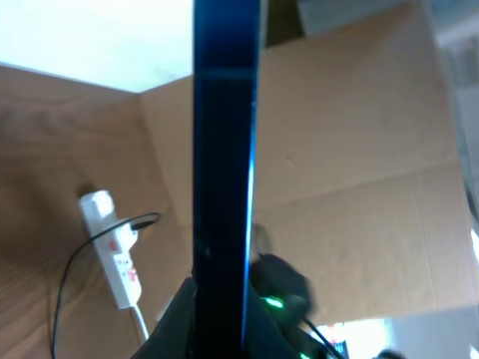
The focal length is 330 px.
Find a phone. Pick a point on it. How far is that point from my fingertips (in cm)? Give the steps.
Where the fingertips would meet: pixel (215, 294), depth ≈ 9.5 cm
Phone: pixel (225, 150), depth ≈ 5.5 cm
Forward = object depth − fingertip depth = 5.5 − 9.5 = -4.0 cm
Right of the fingertips ≈ 0.2 cm
Down from the fingertips ≈ -3.9 cm
Straight-line distance = √(forward² + right² + down²) = √((-4.0)² + 0.2² + (-3.9)²) = 5.6 cm
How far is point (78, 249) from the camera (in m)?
0.499
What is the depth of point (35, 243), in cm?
41.6
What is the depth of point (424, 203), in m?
0.856
